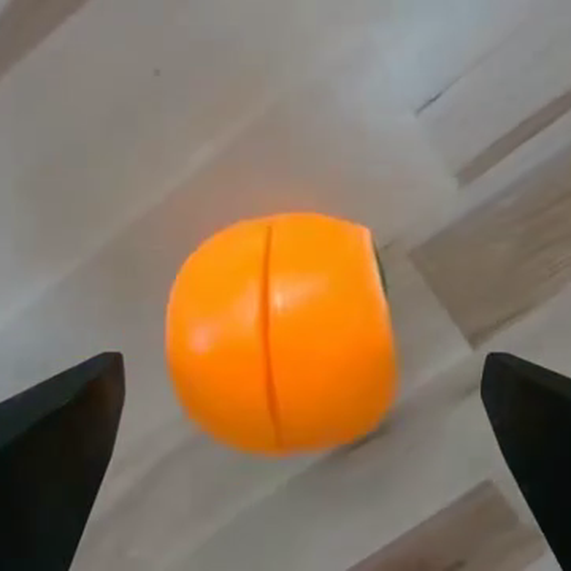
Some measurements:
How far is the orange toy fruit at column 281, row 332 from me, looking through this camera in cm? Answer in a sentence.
The depth is 9.7 centimeters.
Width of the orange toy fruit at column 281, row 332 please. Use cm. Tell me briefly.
Around 4.7 centimeters, I'd say.
